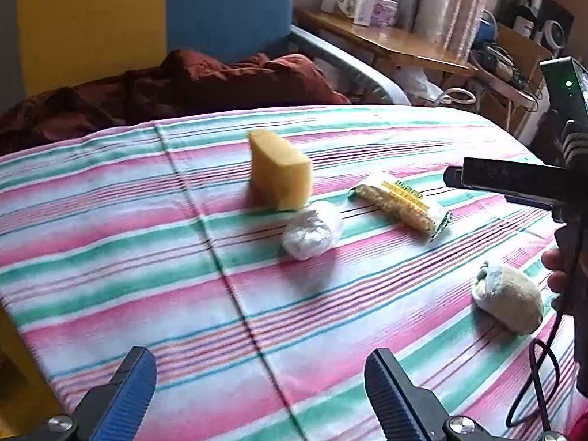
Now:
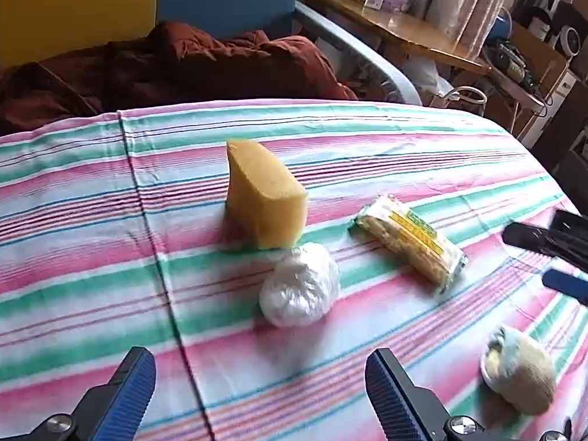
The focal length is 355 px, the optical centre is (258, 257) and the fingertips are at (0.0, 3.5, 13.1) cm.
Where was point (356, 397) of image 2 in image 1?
[366, 312]
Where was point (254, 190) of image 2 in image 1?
[272, 161]
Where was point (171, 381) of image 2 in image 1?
[217, 299]
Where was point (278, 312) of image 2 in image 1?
[297, 245]
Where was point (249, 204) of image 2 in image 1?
[269, 173]
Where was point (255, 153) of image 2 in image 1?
[270, 137]
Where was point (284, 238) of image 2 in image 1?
[297, 201]
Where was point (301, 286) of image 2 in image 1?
[313, 225]
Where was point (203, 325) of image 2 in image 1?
[239, 262]
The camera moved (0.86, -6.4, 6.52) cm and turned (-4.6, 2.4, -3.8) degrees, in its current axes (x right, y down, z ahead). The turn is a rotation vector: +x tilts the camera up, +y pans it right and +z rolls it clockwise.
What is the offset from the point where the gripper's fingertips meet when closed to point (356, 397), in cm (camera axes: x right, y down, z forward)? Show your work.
Same point in image 1: (366, 312)
Lens distortion: too large to triangulate
Estimated depth ≈ 21.1 cm
Right of the camera ≈ 6.4 cm
Down from the camera ≈ 9.0 cm
From the fingertips = (right, down, depth) - fingertips = (6.4, 9.0, 21.1) - (0.0, 3.5, 13.1) = (6.4, 5.5, 8.0) cm
Between the fingers? no
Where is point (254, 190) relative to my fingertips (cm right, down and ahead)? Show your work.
Same point in image 1: (272, 161)
Lens distortion: small
Corrected for the turn = (272, 161) rotated by (4.6, -2.4, 3.8) degrees = (265, 130)
Shift in y = 130 - 190 = -60 px
Pixels from centre = 130 - 257 = -127 px
Depth = (focal length * move down - pixels from centre * move ahead) / shift = (355 * (-6.4) - (-127) * 6.52) / (-60) = (-2272 - (-828.04)) / (-60) = -1443.96 / (-60) = 24.1 cm
Right of the camera = (x - centre x) * depth / focal length = (254 - 258) * 24.1 / 355 = -0.3 cm
Down from the camera = (y - centre y) * depth / focal length = (190 - 257) * 24.1 / 355 = -4.5 cm
From the fingertips = (right, down, depth) - fingertips = (-0.3, -4.5, 24.1) - (0.0, 3.5, 13.1) = (-0.3, -8.0, 11.0) cm
Between the fingers? no
